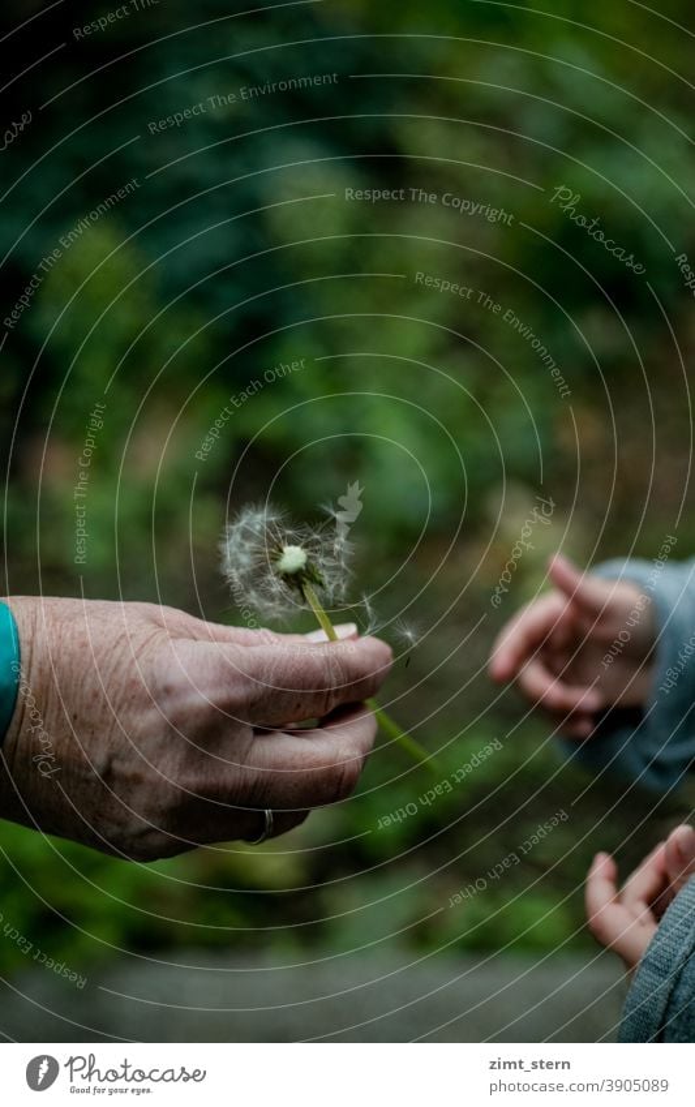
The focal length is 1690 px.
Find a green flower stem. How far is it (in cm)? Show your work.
Location: (370, 703)
Edge pixels: (301, 584), (433, 771)
Apparent size = √((433 - 301)² + (771 - 584)²) = 229 px
Actual size ≈ 8.5 cm
Depth = focal length × actual size / apparent size = 1690 × 8.5 / 229 = 62.7 cm
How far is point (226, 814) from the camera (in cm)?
62.0
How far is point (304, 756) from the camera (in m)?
0.611
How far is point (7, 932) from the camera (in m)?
0.915
